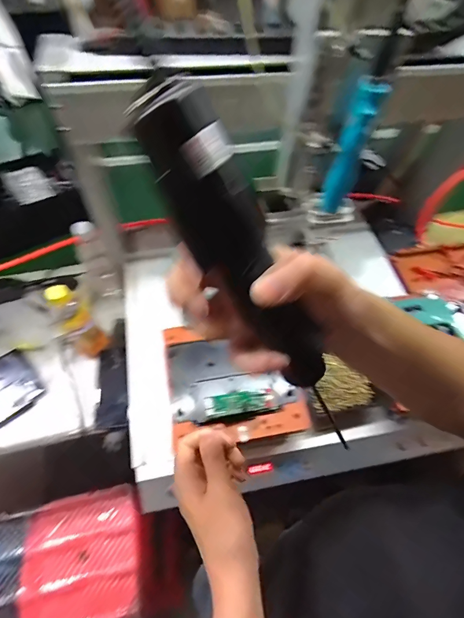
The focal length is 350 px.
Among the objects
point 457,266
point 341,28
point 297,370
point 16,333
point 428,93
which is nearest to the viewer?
point 297,370

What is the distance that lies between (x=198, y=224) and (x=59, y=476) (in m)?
1.65

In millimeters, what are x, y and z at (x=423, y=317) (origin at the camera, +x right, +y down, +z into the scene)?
(330, 15, 613)

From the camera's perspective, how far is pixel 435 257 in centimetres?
75.3

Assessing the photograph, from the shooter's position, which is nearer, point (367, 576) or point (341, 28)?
point (367, 576)

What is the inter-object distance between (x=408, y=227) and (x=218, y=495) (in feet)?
2.28

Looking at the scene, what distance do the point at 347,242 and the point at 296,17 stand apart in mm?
404

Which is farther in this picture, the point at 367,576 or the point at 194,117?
the point at 367,576

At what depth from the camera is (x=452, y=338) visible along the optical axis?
0.33 metres

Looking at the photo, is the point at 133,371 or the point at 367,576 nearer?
the point at 367,576

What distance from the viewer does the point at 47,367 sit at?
2.561ft

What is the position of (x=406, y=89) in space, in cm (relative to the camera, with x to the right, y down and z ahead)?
(24.5, -30.8, 49.8)

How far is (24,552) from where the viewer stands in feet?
2.76

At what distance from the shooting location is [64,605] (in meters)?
0.79

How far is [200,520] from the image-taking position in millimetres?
318

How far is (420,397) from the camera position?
340 millimetres

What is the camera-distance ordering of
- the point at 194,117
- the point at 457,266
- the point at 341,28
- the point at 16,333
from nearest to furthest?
1. the point at 194,117
2. the point at 341,28
3. the point at 457,266
4. the point at 16,333

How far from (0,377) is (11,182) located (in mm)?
490

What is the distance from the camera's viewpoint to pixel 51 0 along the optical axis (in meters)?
1.08

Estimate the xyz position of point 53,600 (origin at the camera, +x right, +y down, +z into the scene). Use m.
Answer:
(-0.400, 0.655, 0.795)

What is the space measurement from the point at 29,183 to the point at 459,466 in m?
1.07

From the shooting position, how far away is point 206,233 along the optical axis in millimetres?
178

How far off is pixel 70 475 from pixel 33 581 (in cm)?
71.2
